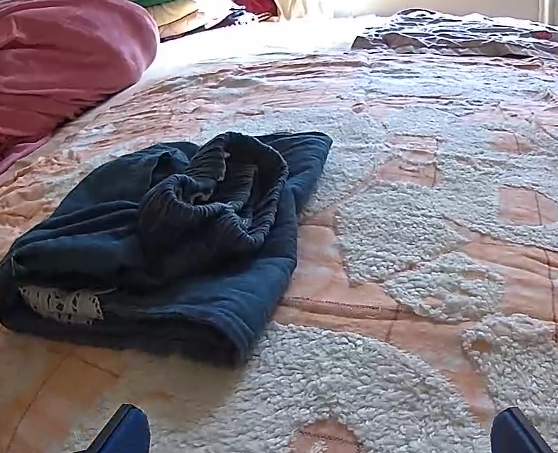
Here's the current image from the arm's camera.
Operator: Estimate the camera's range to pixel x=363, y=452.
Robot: 0.135 meters.
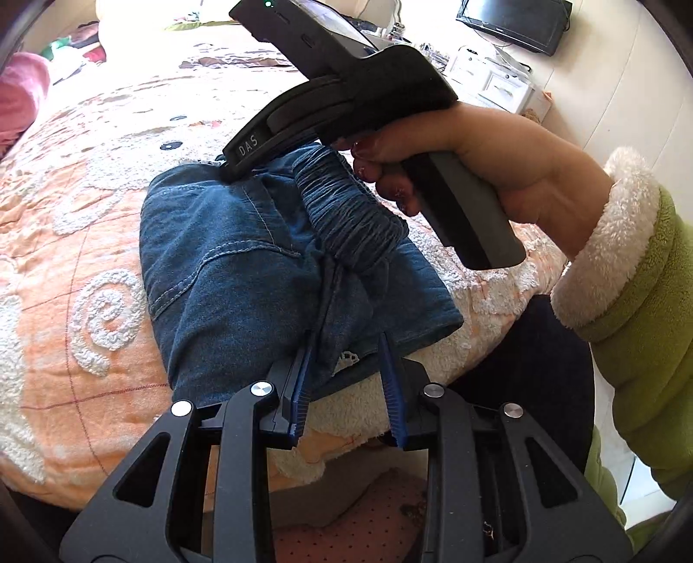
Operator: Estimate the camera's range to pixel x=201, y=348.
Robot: 0.095 meters.
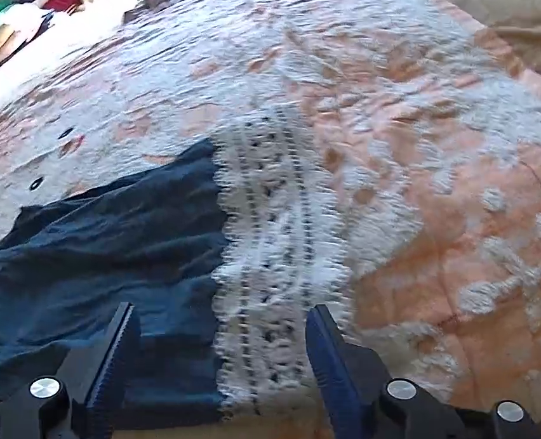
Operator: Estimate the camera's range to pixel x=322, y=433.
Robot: 0.163 meters.
